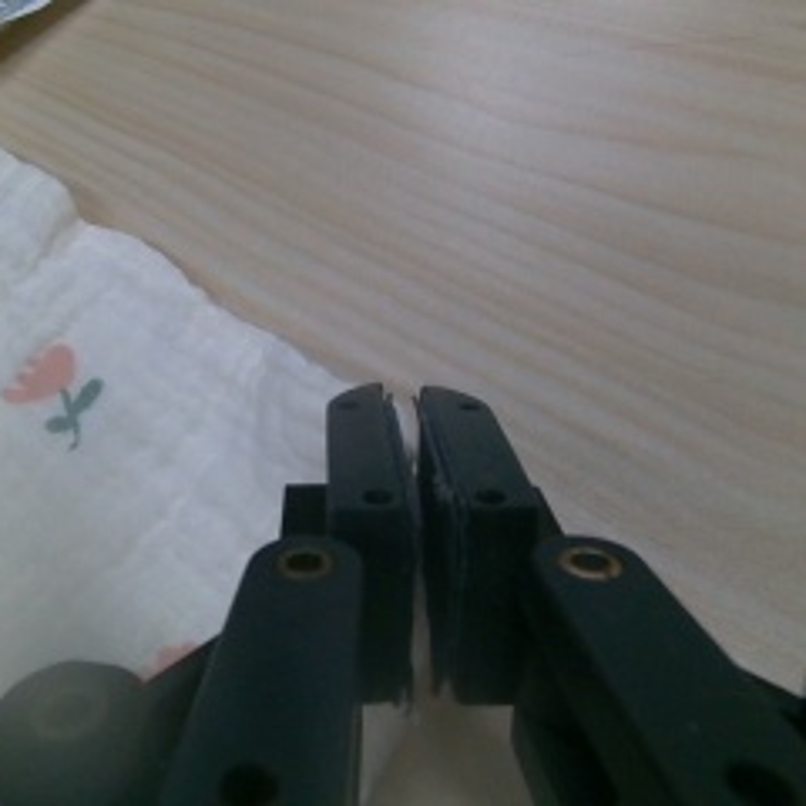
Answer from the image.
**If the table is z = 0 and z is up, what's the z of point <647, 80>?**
Its height is 0.0 cm.

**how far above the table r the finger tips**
The drop is 1.6 cm.

